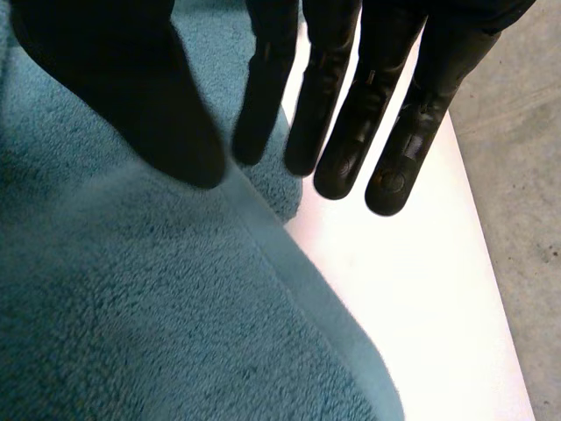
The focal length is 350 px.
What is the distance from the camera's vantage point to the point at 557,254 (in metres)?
0.45

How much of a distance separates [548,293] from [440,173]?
8.37 inches

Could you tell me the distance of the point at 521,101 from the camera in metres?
0.49

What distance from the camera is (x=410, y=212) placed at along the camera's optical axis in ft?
1.26

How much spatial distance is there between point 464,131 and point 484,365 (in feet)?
1.13

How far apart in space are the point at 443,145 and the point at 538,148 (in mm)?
122

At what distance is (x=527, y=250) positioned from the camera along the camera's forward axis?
477 mm

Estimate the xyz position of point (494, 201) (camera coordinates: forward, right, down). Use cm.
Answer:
(51.1, 32.4, -1.0)

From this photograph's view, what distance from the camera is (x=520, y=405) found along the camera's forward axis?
1.454ft

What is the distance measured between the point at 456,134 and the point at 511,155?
0.09 m

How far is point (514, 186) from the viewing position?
0.49 meters

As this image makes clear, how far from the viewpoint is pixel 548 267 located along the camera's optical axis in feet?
1.50

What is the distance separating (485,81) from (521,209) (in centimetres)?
20.5

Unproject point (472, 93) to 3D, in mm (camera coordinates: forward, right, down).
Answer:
(545, 309, -182)

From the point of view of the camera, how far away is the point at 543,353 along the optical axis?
0.46 m

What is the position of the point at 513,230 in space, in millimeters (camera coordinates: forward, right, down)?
(491, 338, 32)

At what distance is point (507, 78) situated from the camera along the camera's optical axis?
1.670 feet

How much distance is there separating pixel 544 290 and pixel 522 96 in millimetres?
275
